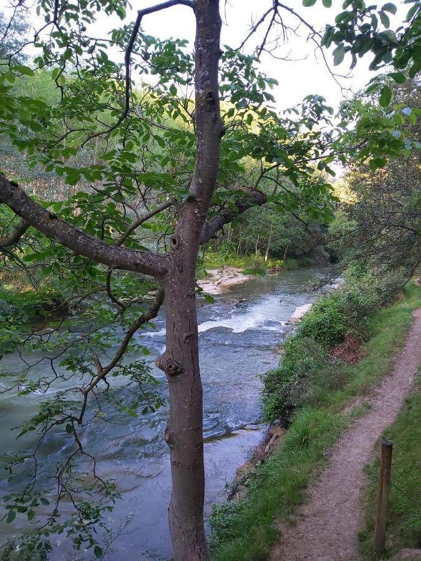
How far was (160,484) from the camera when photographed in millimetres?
7020

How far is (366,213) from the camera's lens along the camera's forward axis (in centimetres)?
765

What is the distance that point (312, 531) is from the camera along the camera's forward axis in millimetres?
4562

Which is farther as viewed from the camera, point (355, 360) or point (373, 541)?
point (355, 360)

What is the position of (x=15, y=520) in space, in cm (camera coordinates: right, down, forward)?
(-301, 372, 599)

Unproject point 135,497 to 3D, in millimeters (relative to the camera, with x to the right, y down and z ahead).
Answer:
(-1308, 3757, 6711)

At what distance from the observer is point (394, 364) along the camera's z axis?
29.8 feet

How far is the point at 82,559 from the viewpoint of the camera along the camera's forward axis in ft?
17.2

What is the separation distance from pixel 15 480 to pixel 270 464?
4.56m

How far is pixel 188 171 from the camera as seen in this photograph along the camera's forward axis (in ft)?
11.0

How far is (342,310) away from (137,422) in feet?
23.3

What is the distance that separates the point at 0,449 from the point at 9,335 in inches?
223

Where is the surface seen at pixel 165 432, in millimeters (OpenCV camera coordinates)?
(-296, 1005, 2551)

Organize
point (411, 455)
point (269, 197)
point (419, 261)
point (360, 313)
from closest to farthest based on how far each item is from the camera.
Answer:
point (269, 197)
point (411, 455)
point (419, 261)
point (360, 313)

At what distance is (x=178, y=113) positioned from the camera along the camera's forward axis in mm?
3971

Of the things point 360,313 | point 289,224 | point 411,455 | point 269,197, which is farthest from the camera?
point 289,224

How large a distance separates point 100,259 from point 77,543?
2306mm

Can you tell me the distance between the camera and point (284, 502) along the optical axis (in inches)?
204

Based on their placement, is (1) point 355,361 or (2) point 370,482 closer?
(2) point 370,482

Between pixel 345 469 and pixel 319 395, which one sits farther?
pixel 319 395

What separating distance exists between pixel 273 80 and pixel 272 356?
10.8 metres

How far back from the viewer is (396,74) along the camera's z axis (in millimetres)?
2137

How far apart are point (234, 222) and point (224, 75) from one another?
1.33 metres
